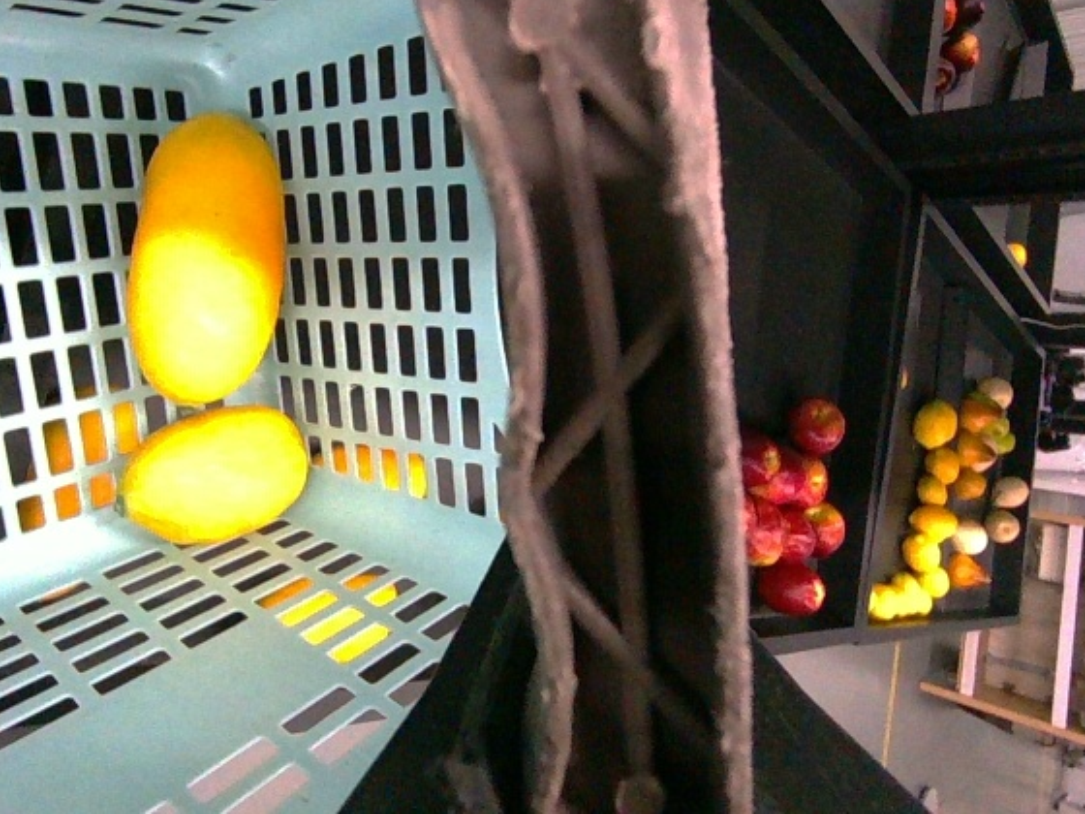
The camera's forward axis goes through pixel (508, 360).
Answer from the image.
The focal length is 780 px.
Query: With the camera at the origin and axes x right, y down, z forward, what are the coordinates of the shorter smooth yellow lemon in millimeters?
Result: -113, 45, 301
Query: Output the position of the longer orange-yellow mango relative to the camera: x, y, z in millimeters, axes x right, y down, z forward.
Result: -108, -37, 275
